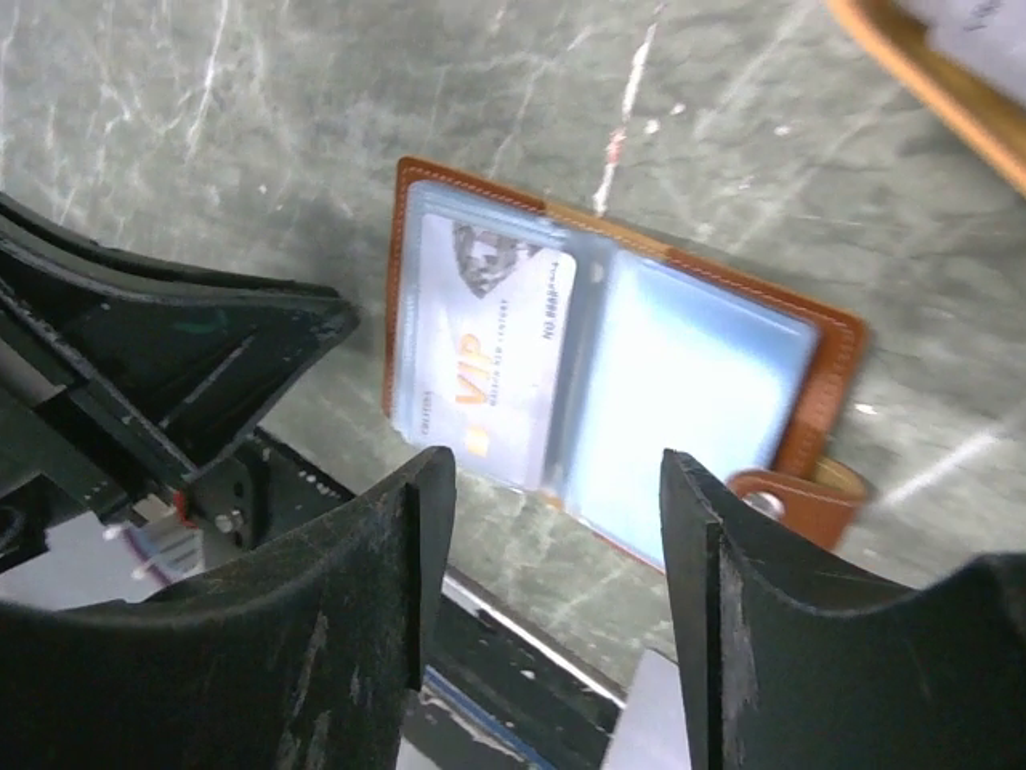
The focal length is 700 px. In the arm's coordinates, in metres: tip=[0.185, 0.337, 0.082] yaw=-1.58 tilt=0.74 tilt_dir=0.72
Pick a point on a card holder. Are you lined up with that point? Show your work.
Card holder: at (592, 352)
Spot straight below the gripper: (682, 381)
Error right in the picture ≈ -0.031 m
Error up in the picture ≈ 0.004 m
Picture right, in the arm's axes = (cos(yaw), sin(yaw)) = (cos(-1.58), sin(-1.58)) = (-0.009, -1.000)
Picture up, in the arm's axes = (-sin(yaw), cos(yaw)) = (1.000, -0.009)
Move = error right * picture right + error up * picture up = -0.031 * (-0.009, -1.000) + 0.004 * (1.000, -0.009) = (0.004, 0.031) m
Goal = tip + move = (0.185, 0.337) + (0.004, 0.031) = (0.189, 0.368) m
Length of the move = sqrt(0.004^2 + 0.031^2) = 0.031 m
Lined up (within 0.02 m)? 0.031 >= 0.02, so no
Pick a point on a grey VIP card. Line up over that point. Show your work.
Grey VIP card: at (492, 279)
Spot straight below the gripper: (682, 381)
Error right in the picture ≈ -0.062 m
Error up in the picture ≈ 0.024 m
Picture right, in the arm's axes = (cos(yaw), sin(yaw)) = (cos(-1.58), sin(-1.58)) = (-0.009, -1.000)
Picture up, in the arm's axes = (-sin(yaw), cos(yaw)) = (1.000, -0.009)
Move = error right * picture right + error up * picture up = -0.062 * (-0.009, -1.000) + 0.024 * (1.000, -0.009) = (0.025, 0.062) m
Goal = tip + move = (0.185, 0.337) + (0.025, 0.062) = (0.210, 0.399) m
Length of the move = sqrt(0.025^2 + 0.062^2) = 0.067 m
Lined up already (within 0.02 m)? 0.067 >= 0.02, so no
